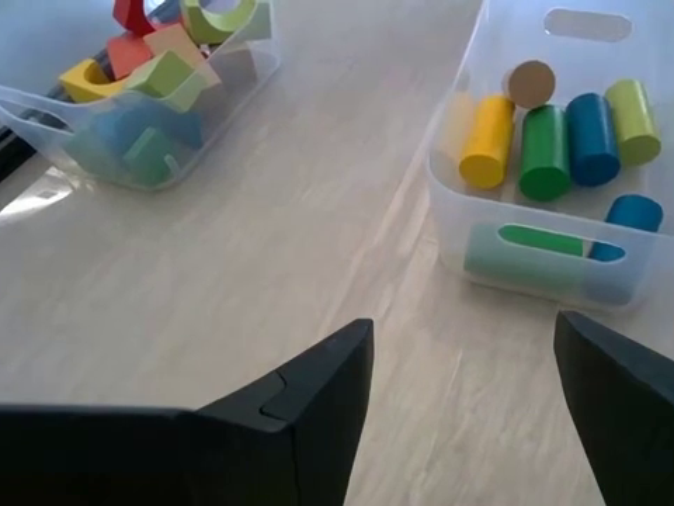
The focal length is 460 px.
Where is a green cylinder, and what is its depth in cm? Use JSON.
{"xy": [545, 180], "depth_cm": 27.7}
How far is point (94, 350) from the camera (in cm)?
25.2
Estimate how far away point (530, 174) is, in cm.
27.7
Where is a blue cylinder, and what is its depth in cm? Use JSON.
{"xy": [594, 162], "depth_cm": 28.2}
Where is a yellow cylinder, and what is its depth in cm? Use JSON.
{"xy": [485, 153], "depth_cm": 28.2}
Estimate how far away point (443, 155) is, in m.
0.322
